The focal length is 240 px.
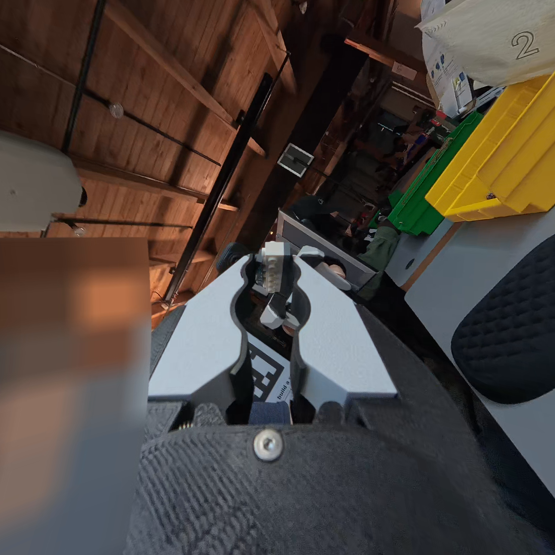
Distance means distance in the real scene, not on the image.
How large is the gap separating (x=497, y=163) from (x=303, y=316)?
0.374 m

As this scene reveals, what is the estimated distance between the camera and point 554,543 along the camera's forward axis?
168 millimetres

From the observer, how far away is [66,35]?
1.764 metres

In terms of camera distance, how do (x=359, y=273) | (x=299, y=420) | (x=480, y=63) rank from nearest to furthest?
1. (x=299, y=420)
2. (x=480, y=63)
3. (x=359, y=273)

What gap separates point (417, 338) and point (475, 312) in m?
0.749

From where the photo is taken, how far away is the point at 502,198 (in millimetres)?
315

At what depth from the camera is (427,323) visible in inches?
16.08

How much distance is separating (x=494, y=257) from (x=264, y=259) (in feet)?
1.259

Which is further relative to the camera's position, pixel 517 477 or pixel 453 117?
pixel 453 117

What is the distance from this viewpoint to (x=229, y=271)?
4.48 inches

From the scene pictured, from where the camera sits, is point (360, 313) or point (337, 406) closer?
point (337, 406)

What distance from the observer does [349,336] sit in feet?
0.265

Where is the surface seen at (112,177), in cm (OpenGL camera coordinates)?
(-166.7, 101.4, -241.9)

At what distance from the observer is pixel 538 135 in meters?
0.296

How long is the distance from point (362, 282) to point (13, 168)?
1.833m

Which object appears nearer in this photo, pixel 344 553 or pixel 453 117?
pixel 344 553

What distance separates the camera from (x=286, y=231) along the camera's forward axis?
72.1 centimetres

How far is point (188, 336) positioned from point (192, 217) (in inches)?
191.75

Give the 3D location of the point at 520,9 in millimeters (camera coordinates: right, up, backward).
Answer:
(333, 368, -337)

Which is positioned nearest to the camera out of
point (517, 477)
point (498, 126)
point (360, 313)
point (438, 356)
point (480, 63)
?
point (360, 313)

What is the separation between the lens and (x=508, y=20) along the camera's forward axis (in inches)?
13.97

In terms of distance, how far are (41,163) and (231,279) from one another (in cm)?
192.3

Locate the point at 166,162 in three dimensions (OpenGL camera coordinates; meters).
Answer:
(-1.523, 1.563, -3.279)
